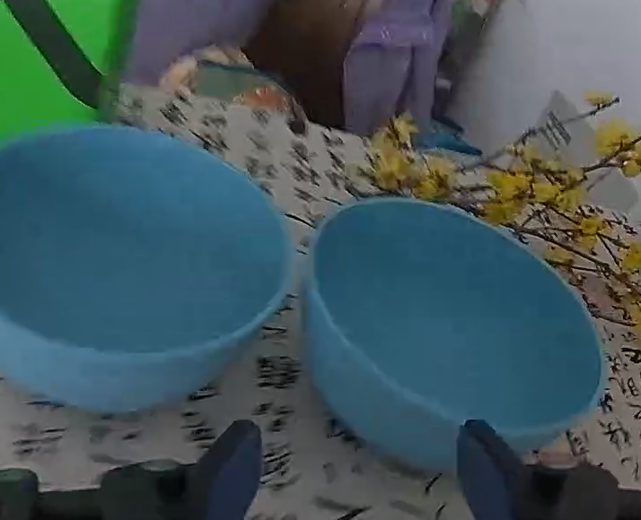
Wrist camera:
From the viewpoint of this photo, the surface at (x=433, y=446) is 0.251 m away.
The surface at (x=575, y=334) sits 0.310 m from the camera.
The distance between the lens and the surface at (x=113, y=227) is 0.320 m.
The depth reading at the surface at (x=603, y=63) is 1.302 m.
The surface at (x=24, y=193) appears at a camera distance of 0.287 m.
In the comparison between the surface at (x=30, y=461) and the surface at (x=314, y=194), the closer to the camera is the surface at (x=30, y=461).
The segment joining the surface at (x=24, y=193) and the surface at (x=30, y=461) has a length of 0.121 m.
